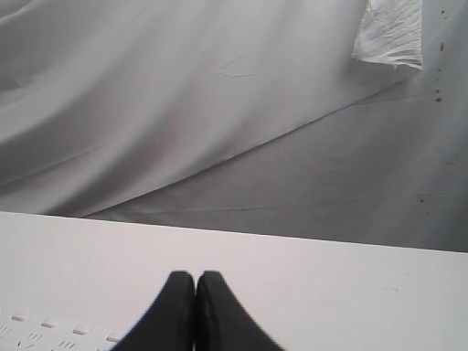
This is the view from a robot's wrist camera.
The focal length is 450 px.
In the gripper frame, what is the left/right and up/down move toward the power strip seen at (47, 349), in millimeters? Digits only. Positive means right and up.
[-139, -222]

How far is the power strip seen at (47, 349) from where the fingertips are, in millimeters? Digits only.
376

